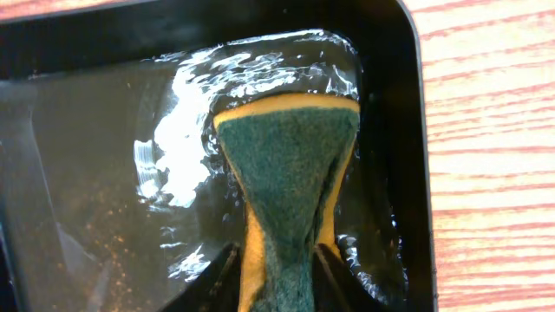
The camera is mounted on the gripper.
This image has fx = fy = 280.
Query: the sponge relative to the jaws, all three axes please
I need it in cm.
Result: right: 0.4 cm; up: 3.7 cm; forward: 1.8 cm
